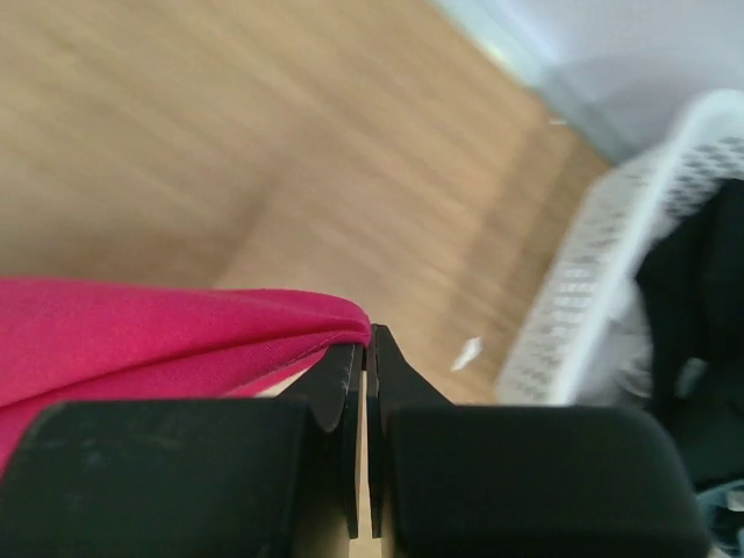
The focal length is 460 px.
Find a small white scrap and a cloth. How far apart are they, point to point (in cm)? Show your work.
Small white scrap: at (473, 345), depth ≈ 34.2 cm
Cloth: at (691, 273), depth ≈ 31.4 cm
Gap in the image plane ≈ 15.6 cm
Depth gap = 34.2 − 31.4 = 2.8 cm
Straight-line distance = √(gap in the image plane² + depth gap²) = √(15.6² + 2.8²) = 15.8 cm
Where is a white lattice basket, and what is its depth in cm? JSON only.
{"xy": [566, 351], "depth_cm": 24.4}
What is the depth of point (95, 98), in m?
0.25
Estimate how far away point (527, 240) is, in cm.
34.7
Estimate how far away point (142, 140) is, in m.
0.26
